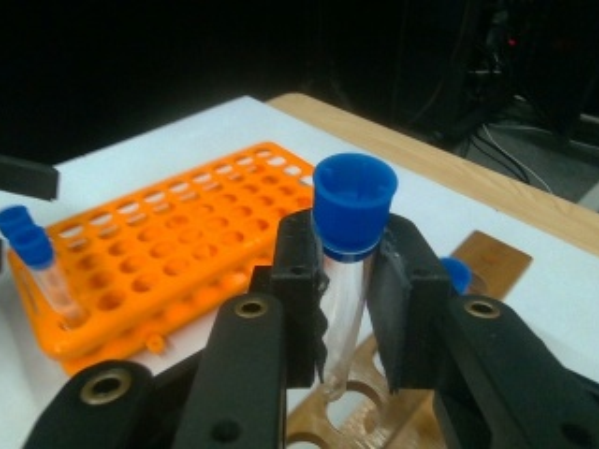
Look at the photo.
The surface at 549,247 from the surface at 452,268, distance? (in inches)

9.6 inches

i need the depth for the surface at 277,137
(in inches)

20.3 inches

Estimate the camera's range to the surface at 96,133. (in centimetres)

108.4 centimetres

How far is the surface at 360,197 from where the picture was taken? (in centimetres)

7.4 centimetres

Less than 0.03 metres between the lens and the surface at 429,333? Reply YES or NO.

NO

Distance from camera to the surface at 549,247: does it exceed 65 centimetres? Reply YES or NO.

NO

